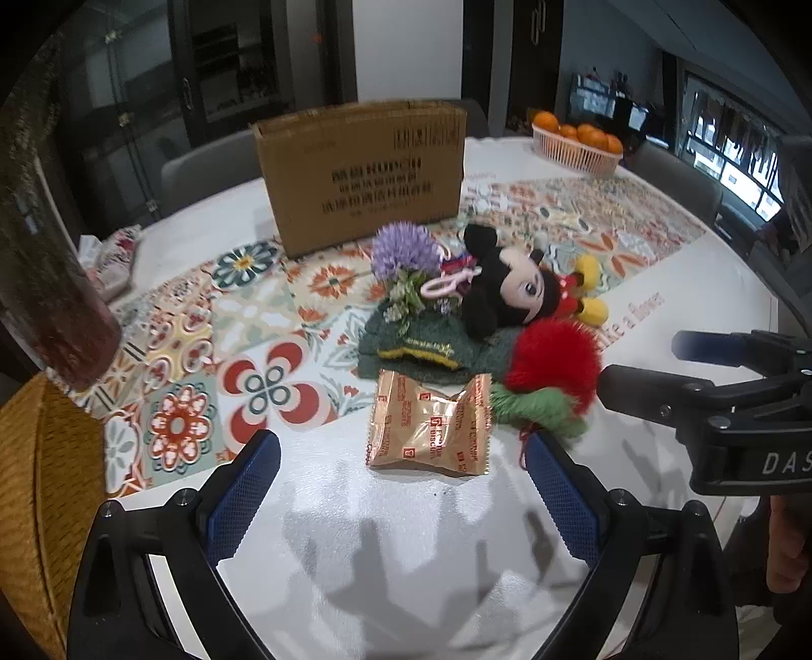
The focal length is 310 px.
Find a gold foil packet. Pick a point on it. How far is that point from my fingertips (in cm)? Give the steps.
Where the fingertips would meet: at (401, 426), depth ≈ 13.1 cm
Gold foil packet: at (421, 425), depth ≈ 18.4 cm
Forward = object depth − fingertip depth = 18.4 − 13.1 = 5.3 cm
Right of the fingertips ≈ 1.2 cm
Down from the fingertips ≈ 1.3 cm
Straight-line distance = √(forward² + right² + down²) = √(5.3² + 1.2² + 1.3²) = 5.6 cm
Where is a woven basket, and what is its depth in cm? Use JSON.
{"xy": [573, 154], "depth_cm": 55.9}
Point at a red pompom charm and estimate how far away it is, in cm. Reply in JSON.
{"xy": [553, 351], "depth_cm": 17.7}
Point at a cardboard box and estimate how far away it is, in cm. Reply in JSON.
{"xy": [342, 170], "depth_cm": 28.6}
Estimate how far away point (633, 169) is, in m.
0.760
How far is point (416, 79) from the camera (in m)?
1.137
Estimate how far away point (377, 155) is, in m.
0.286
